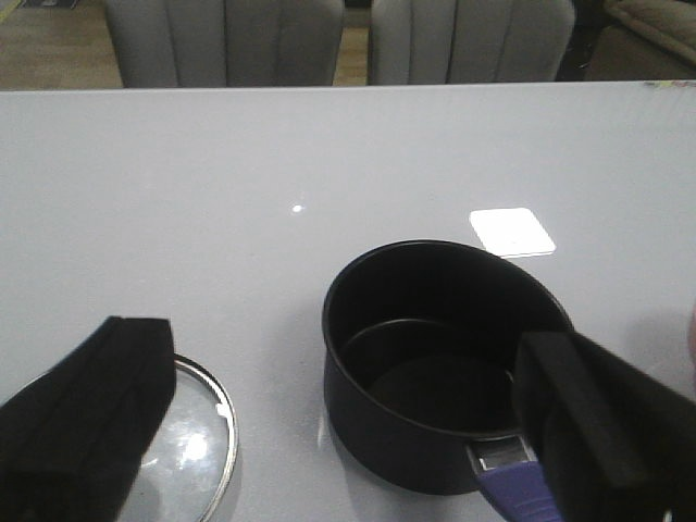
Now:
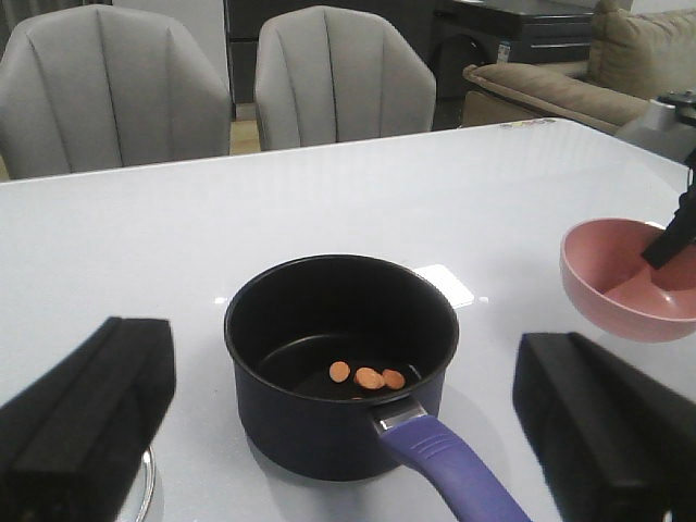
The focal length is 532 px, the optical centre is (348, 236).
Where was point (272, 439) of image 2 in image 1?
[356, 437]
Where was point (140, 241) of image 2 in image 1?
[241, 177]
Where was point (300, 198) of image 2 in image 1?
[407, 148]
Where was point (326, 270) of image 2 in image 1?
[434, 257]
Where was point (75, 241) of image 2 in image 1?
[178, 167]
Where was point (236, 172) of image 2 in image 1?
[342, 107]
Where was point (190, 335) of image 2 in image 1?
[282, 293]
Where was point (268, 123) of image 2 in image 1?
[378, 44]
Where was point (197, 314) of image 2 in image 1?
[290, 271]
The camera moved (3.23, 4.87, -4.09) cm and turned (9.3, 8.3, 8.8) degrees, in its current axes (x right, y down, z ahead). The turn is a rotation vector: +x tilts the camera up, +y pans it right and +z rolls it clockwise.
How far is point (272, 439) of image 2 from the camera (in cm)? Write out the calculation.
Match in image 1: (356, 437)
Lens distortion: small
Without the rotation = (356, 437) rotated by (-9.3, -8.3, -8.8) degrees = (317, 546)
Shift in y = 546 - 439 = 107 px
Pixels from centre = 546 - 236 = 310 px
Depth = (focal length × move down - pixels from centre × move ahead) / shift = (532 × 4.87 - 310 × (-4.09)) / 107 = (2590.84 - (-1267.9)) / 107 = 3858.74 / 107 = 36.1 cm
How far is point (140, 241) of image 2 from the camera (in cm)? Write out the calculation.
Match in image 1: (241, 177)
Lens distortion: small
Without the rotation = (241, 177) rotated by (-9.3, -8.3, -8.8) degrees = (157, 287)
Shift in y = 287 - 241 = 46 px
Pixels from centre = 287 - 236 = 51 px
Depth = (focal length × move down - pixels from centre × move ahead) / shift = (532 × 4.87 - 51 × (-4.09)) / 46 = (2590.84 - (-208.59)) / 46 = 2799.43 / 46 = 60.9 cm
